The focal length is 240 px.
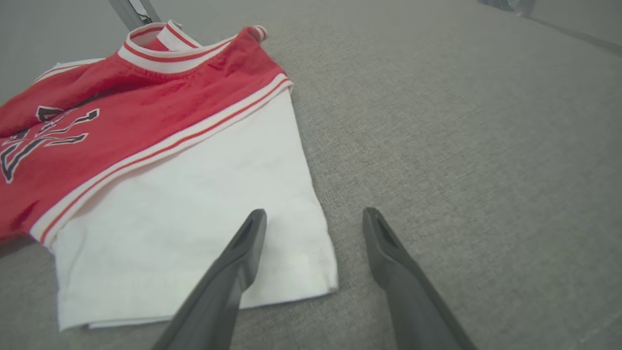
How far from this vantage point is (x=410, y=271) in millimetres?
73

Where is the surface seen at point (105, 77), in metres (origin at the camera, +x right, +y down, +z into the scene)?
(-0.170, -0.081, 0.197)

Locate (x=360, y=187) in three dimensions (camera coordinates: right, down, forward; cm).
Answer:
(2.9, 0.8, 13.5)

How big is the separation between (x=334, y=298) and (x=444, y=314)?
5.5cm

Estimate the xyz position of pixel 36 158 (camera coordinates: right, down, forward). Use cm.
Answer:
(-18.1, -1.0, 15.2)

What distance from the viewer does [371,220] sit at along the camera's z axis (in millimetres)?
95

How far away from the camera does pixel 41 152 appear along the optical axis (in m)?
0.157

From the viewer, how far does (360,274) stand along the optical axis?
10.9 cm

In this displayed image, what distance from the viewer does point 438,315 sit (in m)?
0.060

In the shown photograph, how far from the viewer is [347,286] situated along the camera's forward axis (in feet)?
0.353

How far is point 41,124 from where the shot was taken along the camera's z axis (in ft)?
0.637

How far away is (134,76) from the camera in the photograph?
19.9 centimetres

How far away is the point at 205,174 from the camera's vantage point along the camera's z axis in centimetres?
14.1
